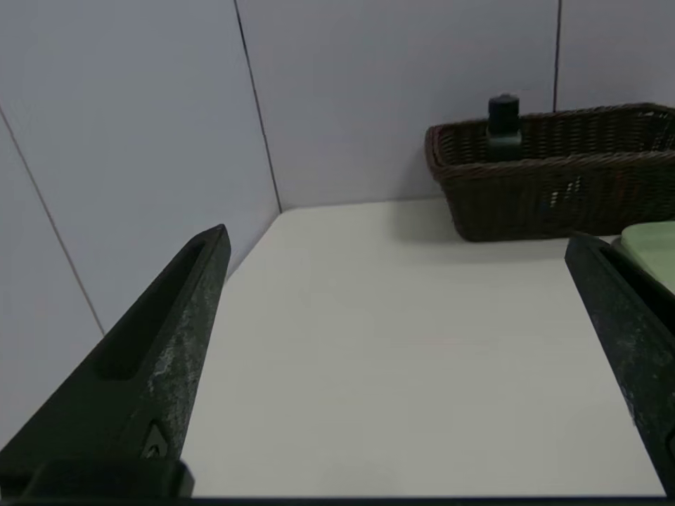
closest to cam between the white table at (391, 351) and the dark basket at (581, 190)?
the white table

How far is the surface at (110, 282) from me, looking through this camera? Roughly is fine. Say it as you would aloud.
thirty-five centimetres

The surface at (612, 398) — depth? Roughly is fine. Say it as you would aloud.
twenty-eight centimetres

